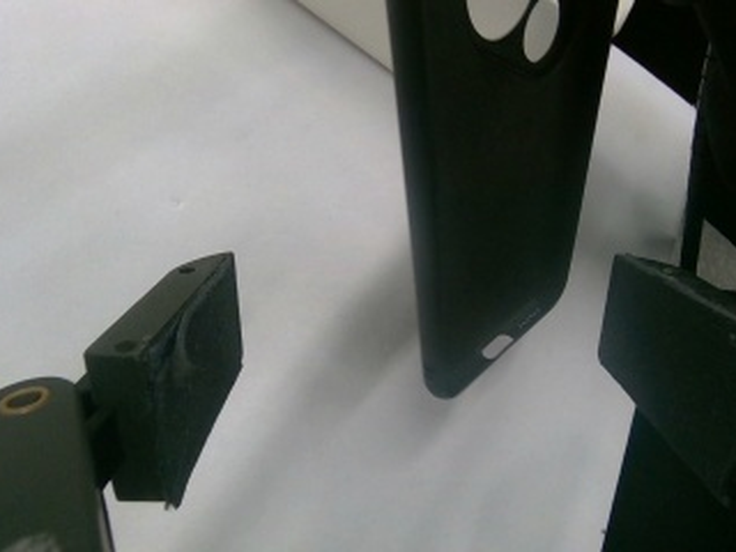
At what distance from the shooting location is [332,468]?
0.20 metres

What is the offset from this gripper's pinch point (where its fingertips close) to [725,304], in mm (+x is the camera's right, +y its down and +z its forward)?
(45, 2, -36)

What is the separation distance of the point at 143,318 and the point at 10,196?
0.17 m

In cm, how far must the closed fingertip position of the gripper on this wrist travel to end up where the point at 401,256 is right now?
14.8

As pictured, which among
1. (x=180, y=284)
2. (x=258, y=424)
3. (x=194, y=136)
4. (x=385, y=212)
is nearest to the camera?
(x=180, y=284)

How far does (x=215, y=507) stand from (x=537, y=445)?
0.15 meters

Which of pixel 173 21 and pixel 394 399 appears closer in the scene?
pixel 394 399

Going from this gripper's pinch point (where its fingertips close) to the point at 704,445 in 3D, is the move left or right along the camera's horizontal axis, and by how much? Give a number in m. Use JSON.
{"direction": "right", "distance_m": 0.042}

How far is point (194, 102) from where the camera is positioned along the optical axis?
0.26m

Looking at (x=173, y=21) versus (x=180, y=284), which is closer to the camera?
(x=180, y=284)

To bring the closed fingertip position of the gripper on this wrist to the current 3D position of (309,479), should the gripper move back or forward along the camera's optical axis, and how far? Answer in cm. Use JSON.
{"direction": "forward", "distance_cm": 8.2}

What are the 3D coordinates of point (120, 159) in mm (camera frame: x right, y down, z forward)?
(-113, -53, 227)

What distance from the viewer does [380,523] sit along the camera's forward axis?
0.642ft

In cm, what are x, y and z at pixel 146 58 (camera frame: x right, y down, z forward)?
(-11.5, -11.3, 25.8)

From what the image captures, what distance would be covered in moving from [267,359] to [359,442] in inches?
2.03

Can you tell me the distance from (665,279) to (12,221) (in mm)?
224

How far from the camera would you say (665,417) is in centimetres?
8.6

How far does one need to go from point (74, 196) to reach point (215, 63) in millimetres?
111

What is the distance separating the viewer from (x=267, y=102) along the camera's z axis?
0.899 ft

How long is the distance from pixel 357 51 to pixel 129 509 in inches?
10.96

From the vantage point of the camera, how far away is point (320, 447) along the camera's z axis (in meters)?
0.20

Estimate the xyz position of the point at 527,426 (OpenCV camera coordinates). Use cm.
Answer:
(7.7, 7.3, 24.0)

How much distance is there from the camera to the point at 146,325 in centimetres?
7.3

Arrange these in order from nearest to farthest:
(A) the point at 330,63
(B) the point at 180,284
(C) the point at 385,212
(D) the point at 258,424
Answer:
(B) the point at 180,284
(D) the point at 258,424
(C) the point at 385,212
(A) the point at 330,63

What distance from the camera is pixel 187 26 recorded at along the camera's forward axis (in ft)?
0.91

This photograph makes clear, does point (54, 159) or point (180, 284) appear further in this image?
point (54, 159)

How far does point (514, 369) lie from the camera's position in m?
0.25
